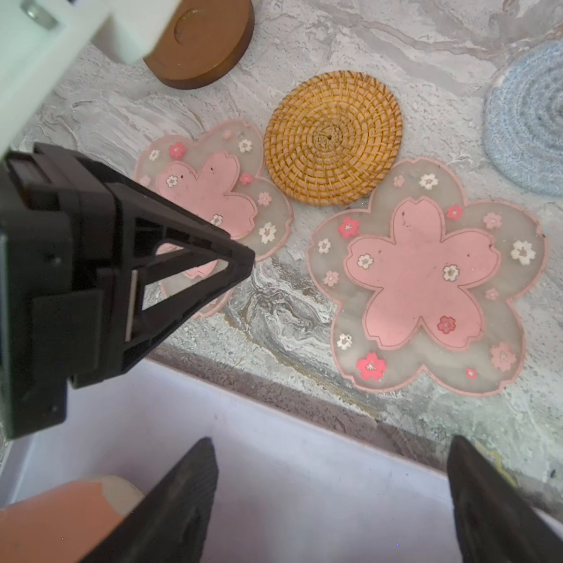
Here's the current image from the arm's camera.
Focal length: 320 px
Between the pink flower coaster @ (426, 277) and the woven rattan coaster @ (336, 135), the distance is 0.120 meters.
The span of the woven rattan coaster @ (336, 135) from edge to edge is 0.107 meters.
